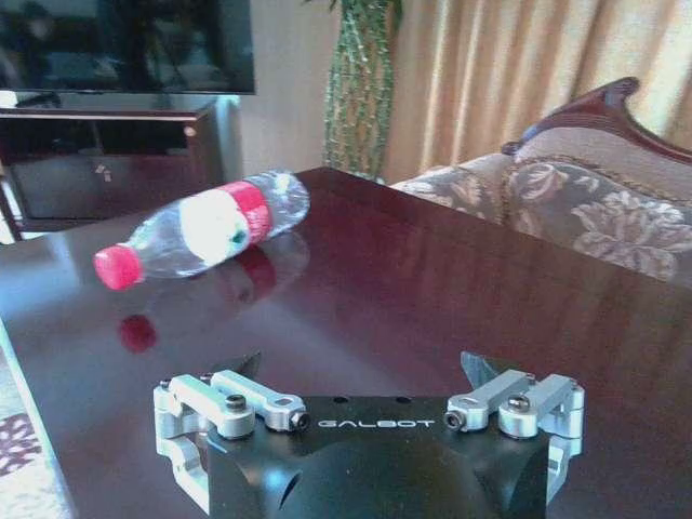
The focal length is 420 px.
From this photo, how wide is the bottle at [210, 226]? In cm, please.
6.1 cm wide.

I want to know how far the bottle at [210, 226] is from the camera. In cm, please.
It's about 35.8 cm away.

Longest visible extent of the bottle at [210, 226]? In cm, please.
I'd put the bottle at [210, 226] at 20.3 cm.

